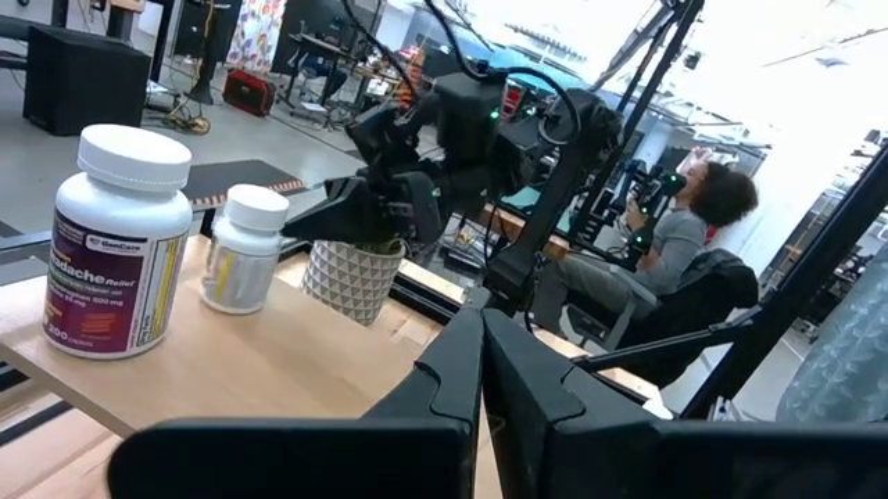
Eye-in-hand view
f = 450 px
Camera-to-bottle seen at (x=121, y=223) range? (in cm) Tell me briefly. The depth is 23.6 centimetres.
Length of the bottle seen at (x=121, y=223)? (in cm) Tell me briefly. 13.5 centimetres or so.
